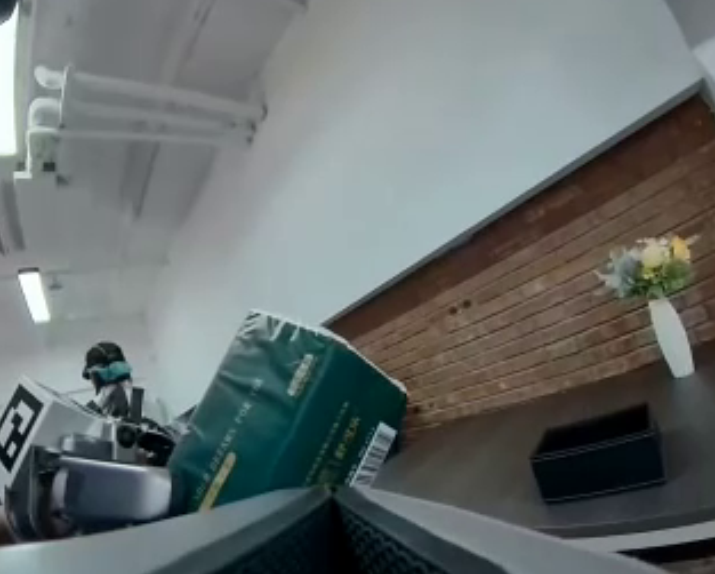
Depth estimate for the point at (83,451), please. The point at (83,451) sits about 17 cm away.
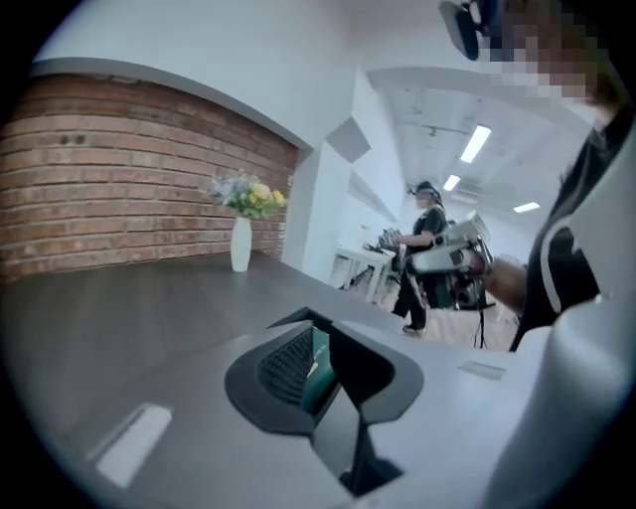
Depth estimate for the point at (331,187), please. The point at (331,187) sits about 91 cm away.
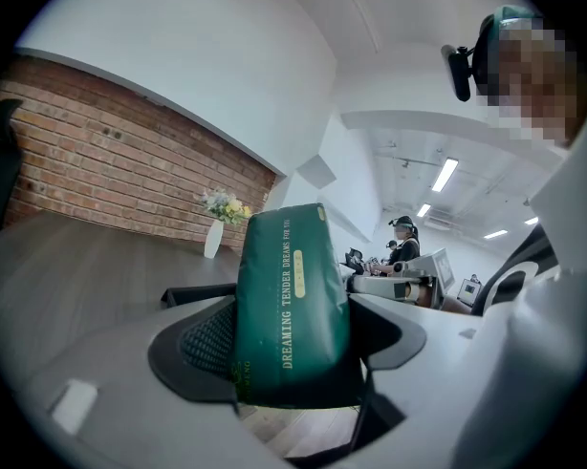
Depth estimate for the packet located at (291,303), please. The packet located at (291,303) sits about 10 cm away.
